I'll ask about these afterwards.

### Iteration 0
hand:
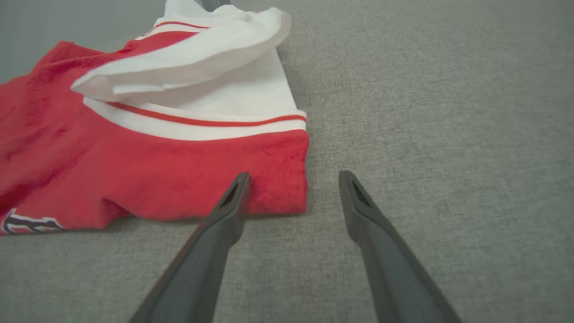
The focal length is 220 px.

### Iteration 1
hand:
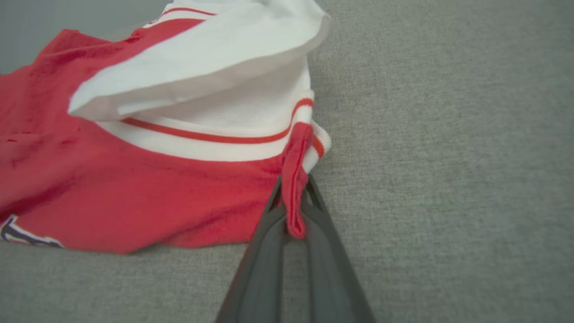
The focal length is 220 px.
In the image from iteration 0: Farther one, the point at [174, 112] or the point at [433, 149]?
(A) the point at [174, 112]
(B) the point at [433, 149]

A

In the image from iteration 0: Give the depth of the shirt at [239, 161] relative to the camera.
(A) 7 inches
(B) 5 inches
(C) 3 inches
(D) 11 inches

B

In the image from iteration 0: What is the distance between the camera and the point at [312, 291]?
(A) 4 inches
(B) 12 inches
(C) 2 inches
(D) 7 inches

A

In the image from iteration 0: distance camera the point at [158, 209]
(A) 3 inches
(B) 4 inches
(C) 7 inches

B

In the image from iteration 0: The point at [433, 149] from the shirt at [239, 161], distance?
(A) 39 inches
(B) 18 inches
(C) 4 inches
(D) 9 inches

C

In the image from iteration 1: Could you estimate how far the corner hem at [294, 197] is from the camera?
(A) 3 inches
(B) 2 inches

A

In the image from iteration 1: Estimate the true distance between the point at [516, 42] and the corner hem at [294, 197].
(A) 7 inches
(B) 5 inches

A

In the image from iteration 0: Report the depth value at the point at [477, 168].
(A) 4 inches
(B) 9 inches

A

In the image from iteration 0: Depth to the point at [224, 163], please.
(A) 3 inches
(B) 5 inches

B

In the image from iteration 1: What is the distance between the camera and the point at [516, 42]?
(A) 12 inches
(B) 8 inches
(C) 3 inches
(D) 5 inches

D

